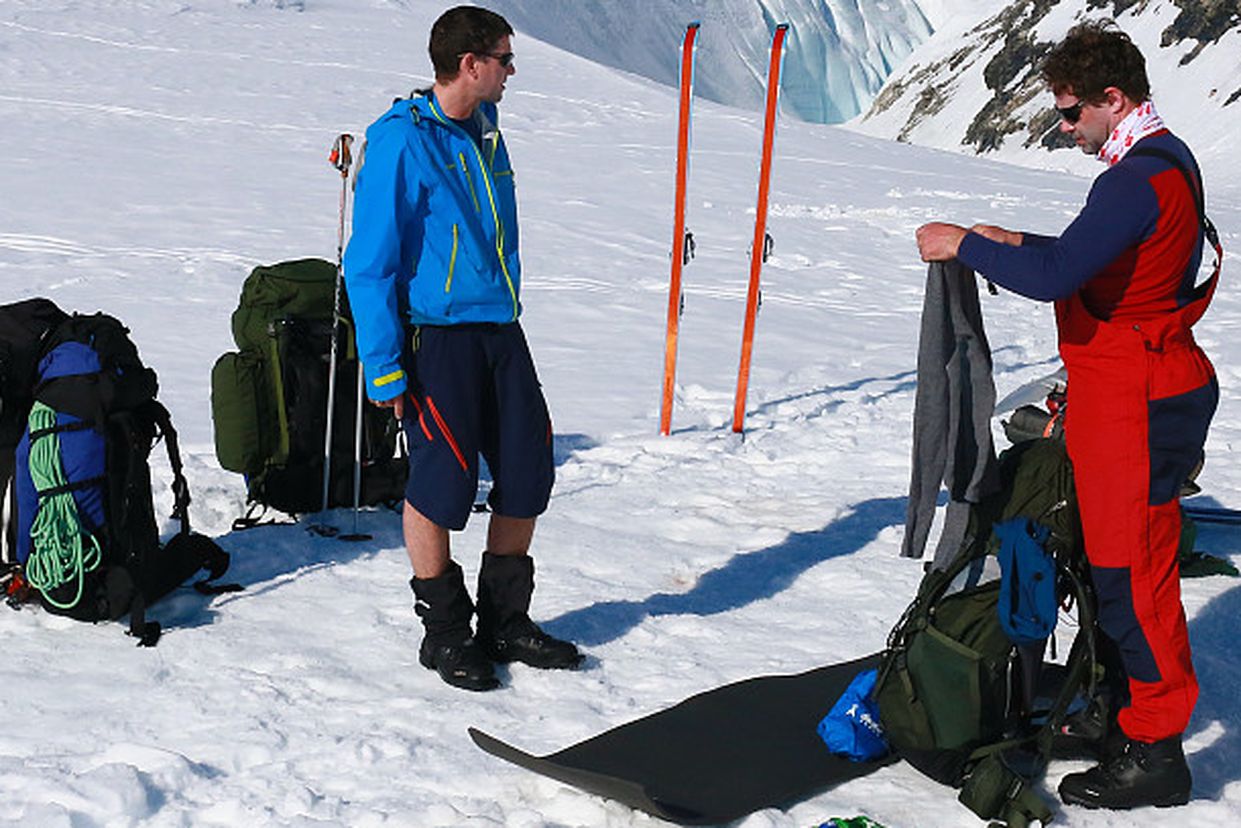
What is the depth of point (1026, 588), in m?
3.699
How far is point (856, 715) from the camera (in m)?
3.908
